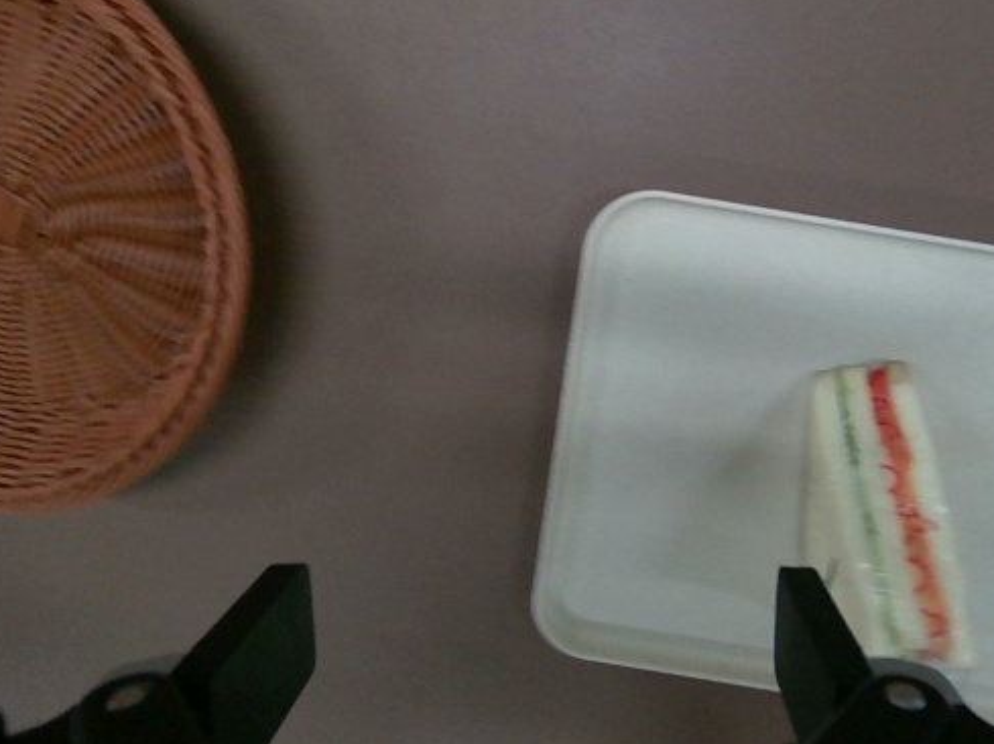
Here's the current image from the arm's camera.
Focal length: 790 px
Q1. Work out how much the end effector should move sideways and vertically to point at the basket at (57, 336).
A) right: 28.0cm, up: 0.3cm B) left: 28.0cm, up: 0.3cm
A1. B

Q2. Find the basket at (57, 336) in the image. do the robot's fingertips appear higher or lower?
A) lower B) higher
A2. A

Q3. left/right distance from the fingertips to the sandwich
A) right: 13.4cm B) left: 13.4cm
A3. A

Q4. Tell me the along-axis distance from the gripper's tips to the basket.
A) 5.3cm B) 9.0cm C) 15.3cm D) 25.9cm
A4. D

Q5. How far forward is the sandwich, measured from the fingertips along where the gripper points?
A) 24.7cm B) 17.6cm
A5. B

